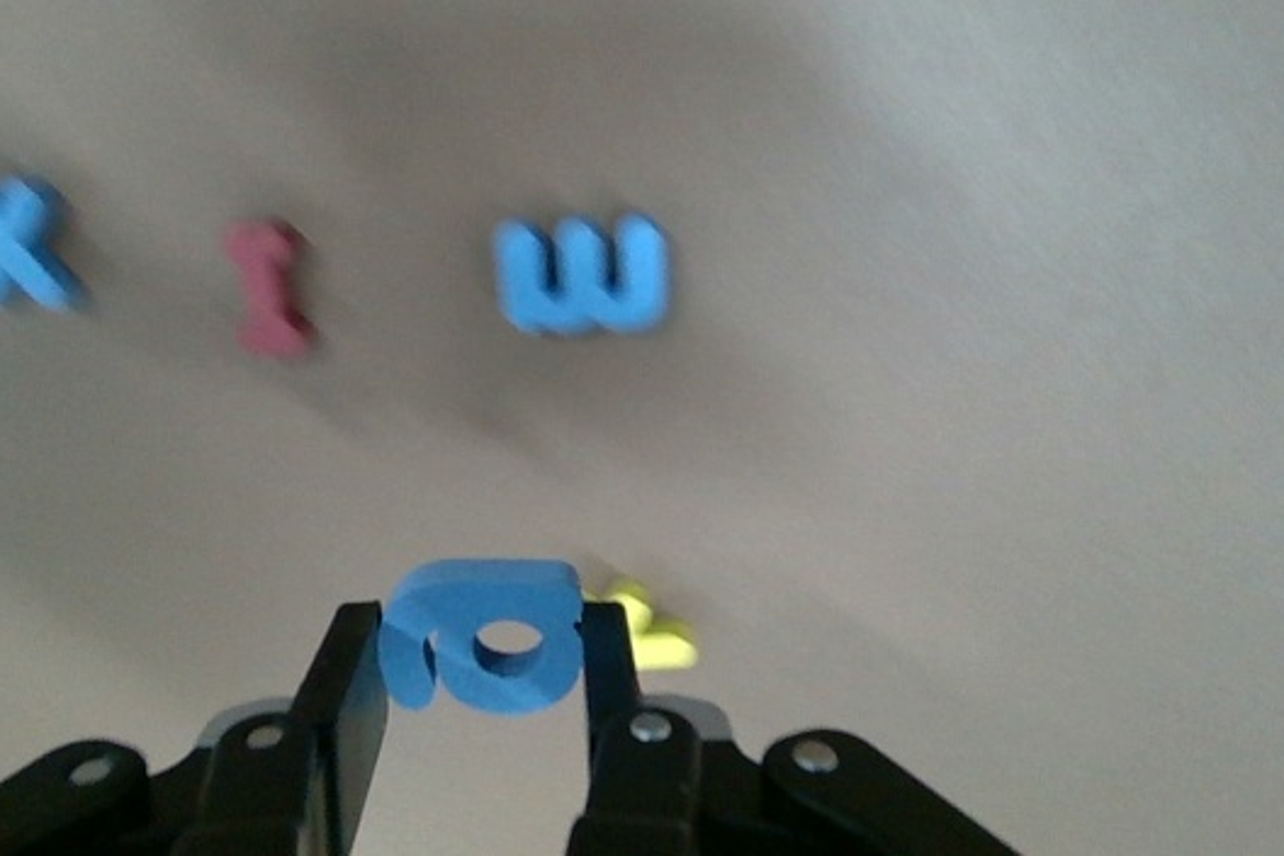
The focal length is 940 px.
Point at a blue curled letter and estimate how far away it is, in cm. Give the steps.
Position in the image: (448, 599)
Edges: (481, 560), (481, 708)
Span in pixels = 708 − 560 = 148 px
Actual span ≈ 2.5 cm
Depth = focal length × actual span / span in pixels = 940 × 2.5 / 148 = 15.9 cm
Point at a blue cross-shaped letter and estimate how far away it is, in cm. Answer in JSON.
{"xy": [10, 215], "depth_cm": 22.6}
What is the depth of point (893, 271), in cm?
20.1
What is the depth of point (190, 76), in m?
0.21
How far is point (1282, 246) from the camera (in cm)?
18.7
